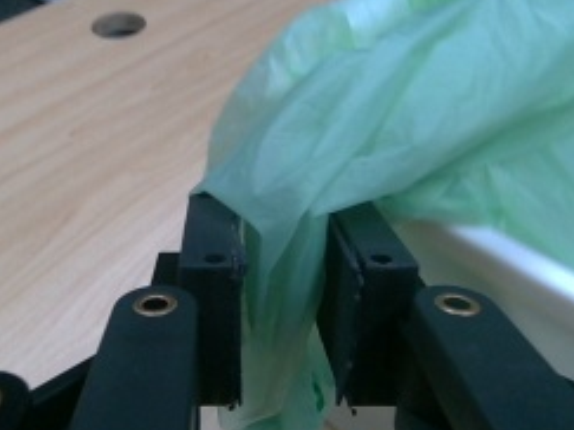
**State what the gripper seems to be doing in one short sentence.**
It seems to be gripping a thin green plastic bag between its jaws.

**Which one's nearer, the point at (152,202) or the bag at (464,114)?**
It looks like the bag at (464,114) is nearer.

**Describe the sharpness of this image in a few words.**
Slightly soft and low-resolution.

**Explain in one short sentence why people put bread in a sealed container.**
A sealed container slows the bread from drying out and going stale.

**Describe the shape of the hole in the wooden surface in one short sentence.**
The hole is round, appearing as an oval from this angle.

